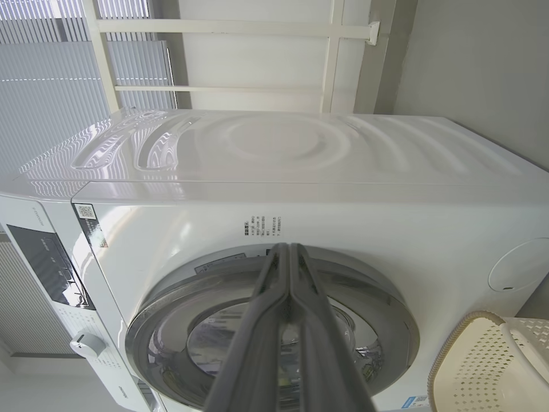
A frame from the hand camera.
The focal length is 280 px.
The range from the camera to the spot at pixel (x=247, y=96) is 104.1 centimetres.
The spot at pixel (x=2, y=190) lies at a distance from the spot at pixel (x=100, y=105) of about 88.7 centimetres.
In the comparison between the spot at pixel (x=100, y=161) and the spot at pixel (x=100, y=105), the closer to the camera is the spot at pixel (x=100, y=161).
